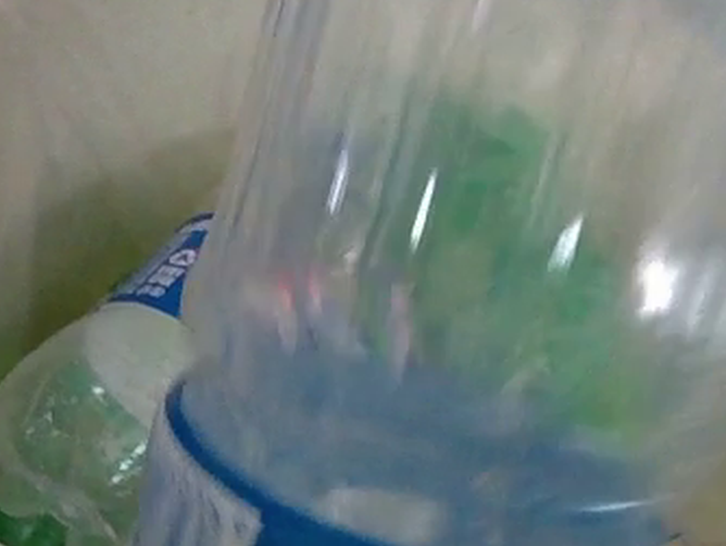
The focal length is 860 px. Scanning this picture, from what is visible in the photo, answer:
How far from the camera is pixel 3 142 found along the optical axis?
0.195m

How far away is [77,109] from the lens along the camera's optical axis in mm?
216

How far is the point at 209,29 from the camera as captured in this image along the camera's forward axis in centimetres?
22.7

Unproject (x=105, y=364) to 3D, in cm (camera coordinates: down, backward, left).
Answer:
(2.4, -22.3, 6.6)

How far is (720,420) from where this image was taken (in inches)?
10.10

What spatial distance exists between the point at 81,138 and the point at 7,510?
0.096 meters

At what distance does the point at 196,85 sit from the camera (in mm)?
246

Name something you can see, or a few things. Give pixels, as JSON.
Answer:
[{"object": "blue-labelled bottle", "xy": [418, 342]}]

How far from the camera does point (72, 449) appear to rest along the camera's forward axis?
216 millimetres

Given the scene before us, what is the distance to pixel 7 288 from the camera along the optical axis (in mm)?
247

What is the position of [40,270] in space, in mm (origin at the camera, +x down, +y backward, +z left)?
(0, -261, 96)

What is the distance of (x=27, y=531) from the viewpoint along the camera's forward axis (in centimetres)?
21.8
